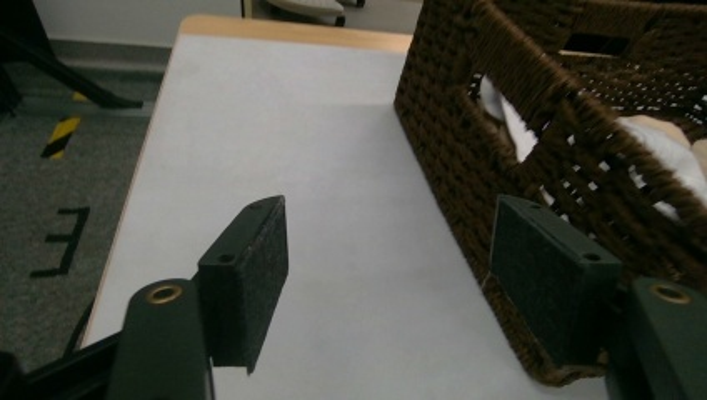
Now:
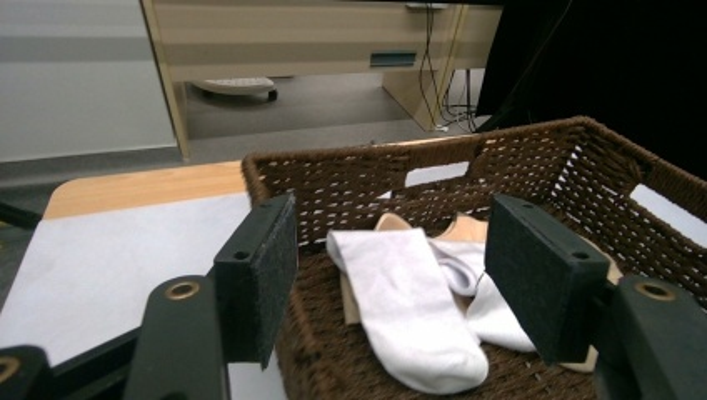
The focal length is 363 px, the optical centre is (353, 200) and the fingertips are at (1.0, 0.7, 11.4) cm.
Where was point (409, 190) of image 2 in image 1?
[563, 58]
